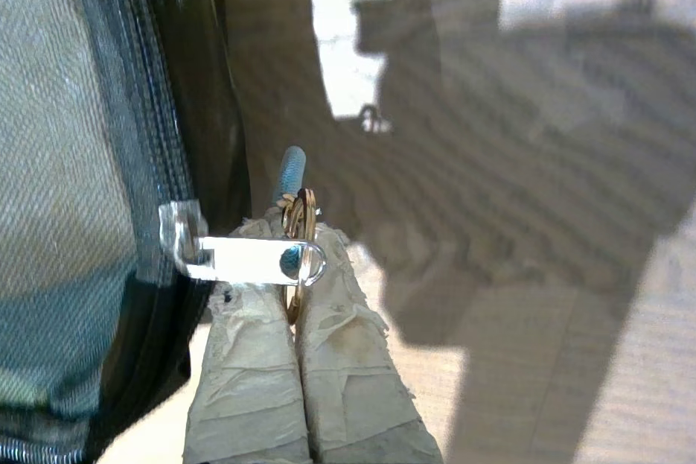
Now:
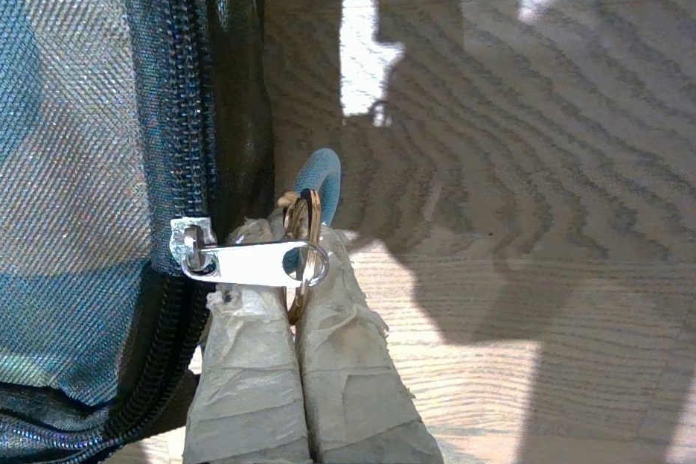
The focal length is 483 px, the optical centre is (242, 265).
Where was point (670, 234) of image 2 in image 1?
[565, 250]
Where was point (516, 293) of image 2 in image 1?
[437, 304]
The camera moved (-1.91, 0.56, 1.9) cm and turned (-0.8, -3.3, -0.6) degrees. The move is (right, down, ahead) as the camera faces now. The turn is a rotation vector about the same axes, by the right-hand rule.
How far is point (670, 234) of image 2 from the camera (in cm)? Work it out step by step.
Match in image 1: (565, 250)
Lens distortion: too large to triangulate
Depth by eye ≈ 24.9 cm
